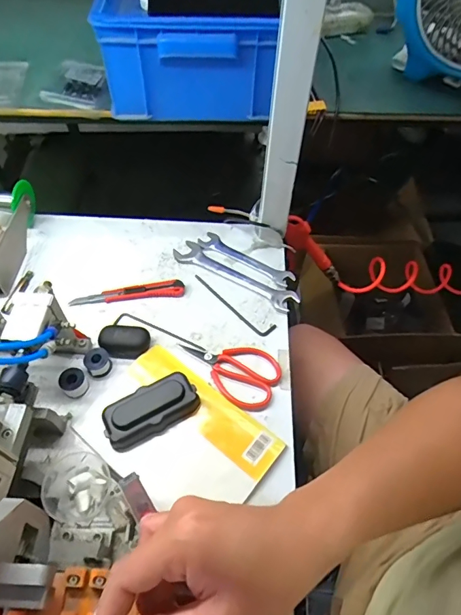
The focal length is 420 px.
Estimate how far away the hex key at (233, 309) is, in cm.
59.4
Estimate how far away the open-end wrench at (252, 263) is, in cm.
63.8
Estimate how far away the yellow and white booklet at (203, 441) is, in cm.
48.0
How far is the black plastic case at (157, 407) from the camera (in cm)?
48.4
